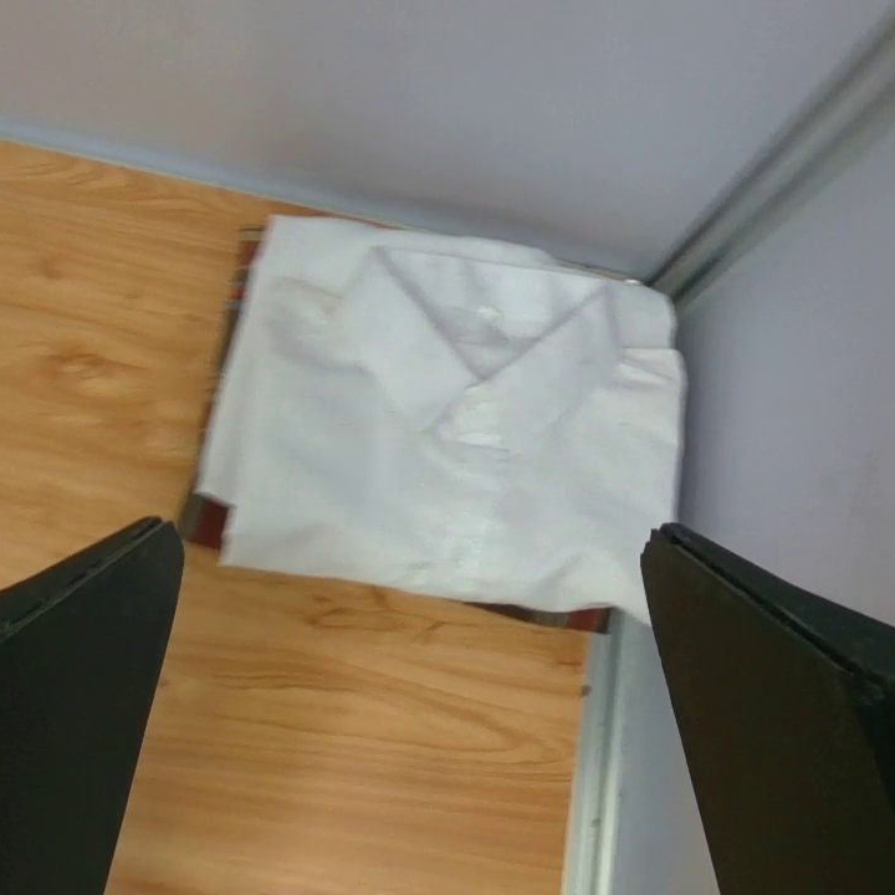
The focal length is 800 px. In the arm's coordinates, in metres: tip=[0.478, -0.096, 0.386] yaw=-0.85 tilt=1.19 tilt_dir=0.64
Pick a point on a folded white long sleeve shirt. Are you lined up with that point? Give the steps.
Folded white long sleeve shirt: at (450, 429)
Going straight down, the gripper lands at: (310, 645)
Offset right in the picture ≈ 0.080 m
Offset up in the picture ≈ 0.129 m
Picture right, in the arm's axes = (cos(yaw), sin(yaw)) = (cos(-0.85), sin(-0.85)) = (0.660, -0.751)
Picture up, in the arm's axes = (-sin(yaw), cos(yaw)) = (0.751, 0.660)
Move = offset right · picture right + offset up · picture up = 0.080 · (0.660, -0.751) + 0.129 · (0.751, 0.660) = (0.150, 0.025) m
Target = tip + move = (0.478, -0.096) + (0.150, 0.025) = (0.628, -0.071) m
Length of the move = √(0.150² + 0.025²) = 0.152 m
Lined up (within 0.02 m)? 0.152 ≥ 0.02, so no
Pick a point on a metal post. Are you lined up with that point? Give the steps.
Metal post: at (824, 131)
Going straight down, the gripper lands at: (310, 645)
Offset right in the picture ≈ 0.251 m
Offset up in the picture ≈ 0.254 m
Picture right, in the arm's axes = (cos(yaw), sin(yaw)) = (cos(-0.85), sin(-0.85)) = (0.660, -0.751)
Picture up, in the arm's axes = (-sin(yaw), cos(yaw)) = (0.751, 0.660)
Move = offset right · picture right + offset up · picture up = 0.251 · (0.660, -0.751) + 0.254 · (0.751, 0.660) = (0.356, -0.021) m
Target = tip + move = (0.478, -0.096) + (0.356, -0.021) = (0.834, -0.117) m
Length of the move = √(0.356² + (-0.021)²) = 0.357 m
Lined up (within 0.02 m)? 0.357 ≥ 0.02, so no
